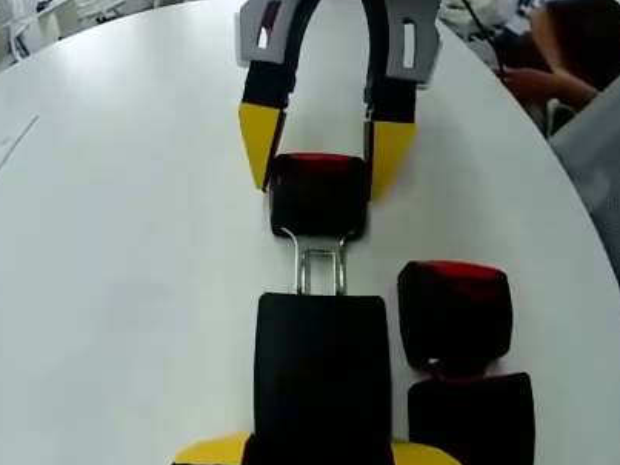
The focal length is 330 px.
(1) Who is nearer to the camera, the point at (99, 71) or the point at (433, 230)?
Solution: The point at (433, 230), I think.
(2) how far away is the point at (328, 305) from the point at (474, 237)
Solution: Close to 11.6 cm.
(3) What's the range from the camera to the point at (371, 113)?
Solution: The point at (371, 113) sits about 16.1 cm away.
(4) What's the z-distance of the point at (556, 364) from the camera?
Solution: Looks like 13.6 cm.
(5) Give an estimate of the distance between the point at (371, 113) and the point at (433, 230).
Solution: Best guess: 7.6 cm.
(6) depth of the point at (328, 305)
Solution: 12.0 cm or so.
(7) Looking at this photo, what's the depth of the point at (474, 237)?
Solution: 18.3 cm from the camera.
